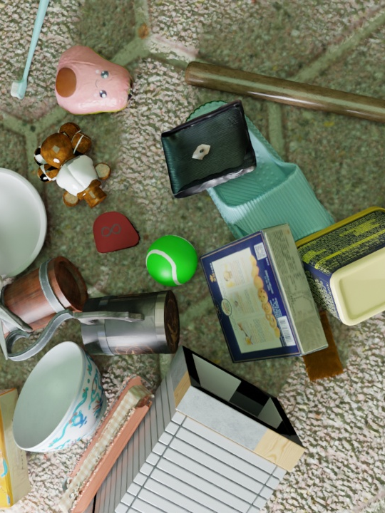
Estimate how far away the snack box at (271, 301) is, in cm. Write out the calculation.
Opposite edges: (246, 235), (286, 357)
Physical span ≈ 15.0 cm
Apparent span = √((286 − 246)² + (357 − 235)²) = 128 px
Focal length ≈ 650 px
Depth = focal length × physical span ÷ apparent span = 650 × 15.0 ÷ 128 = 76.2 cm
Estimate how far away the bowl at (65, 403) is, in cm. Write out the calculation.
Opposite edges: (59, 343), (59, 450)
Physical span ≈ 13.8 cm
Apparent span = 450 − 343 = 107 px
Depth = focal length × physical span ÷ apparent span = 650 × 13.8 ÷ 107 = 83.8 cm
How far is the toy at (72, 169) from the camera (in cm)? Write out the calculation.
Opposite edges: (45, 138), (105, 198)
Physical span ≈ 11.1 cm
Apparent span = √((105 − 45)² + (198 − 138)²) = 85 px
Depth = focal length × physical span ÷ apparent span = 650 × 11.1 ÷ 85 = 84.9 cm
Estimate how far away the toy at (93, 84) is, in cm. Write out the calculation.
Opposite edges: (55, 79), (131, 79)
Physical span ≈ 9.9 cm
Apparent span = 131 − 55 = 76 px
Depth = focal length × physical span ÷ apparent span = 650 × 9.9 ÷ 76 = 84.7 cm
